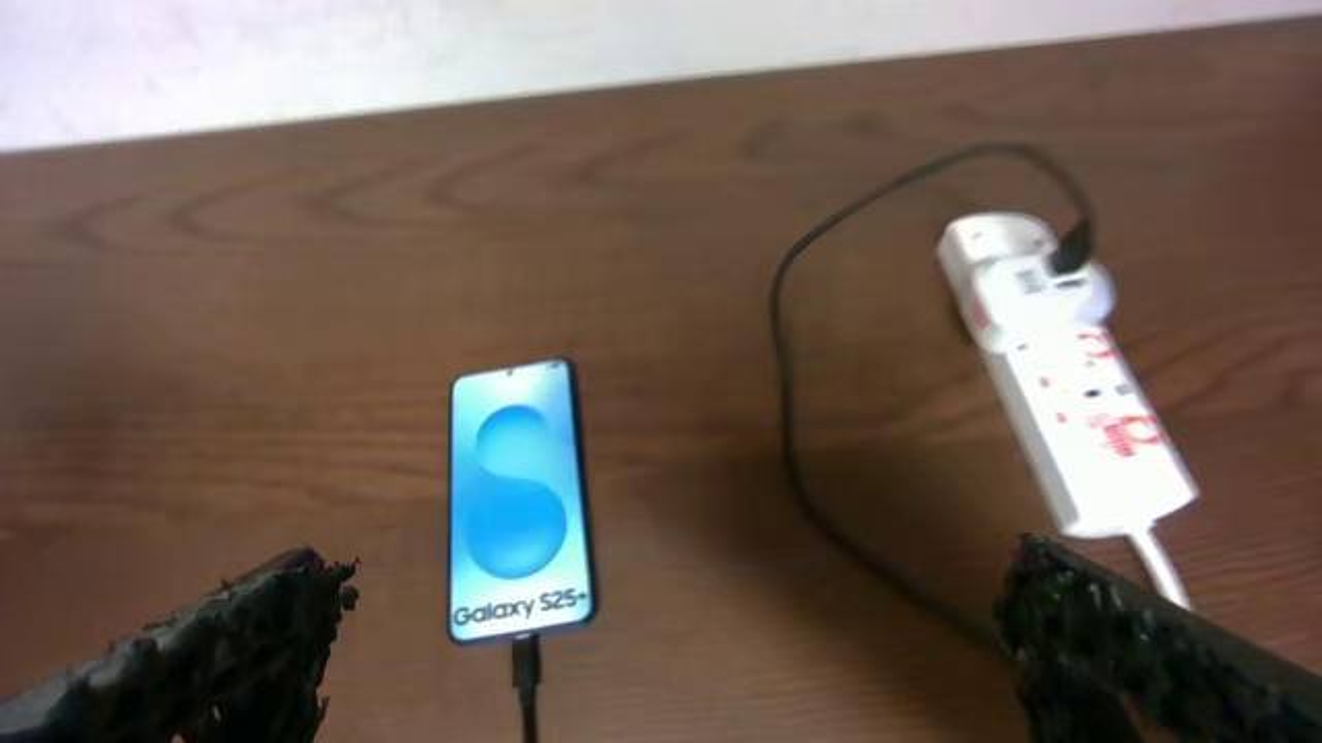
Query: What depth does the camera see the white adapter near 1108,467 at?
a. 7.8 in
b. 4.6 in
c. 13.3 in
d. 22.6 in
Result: c.
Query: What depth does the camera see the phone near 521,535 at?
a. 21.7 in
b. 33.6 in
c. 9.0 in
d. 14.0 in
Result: d.
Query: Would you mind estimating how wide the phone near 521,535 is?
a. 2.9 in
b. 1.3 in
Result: a.
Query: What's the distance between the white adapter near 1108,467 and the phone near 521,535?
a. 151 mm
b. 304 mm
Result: b.
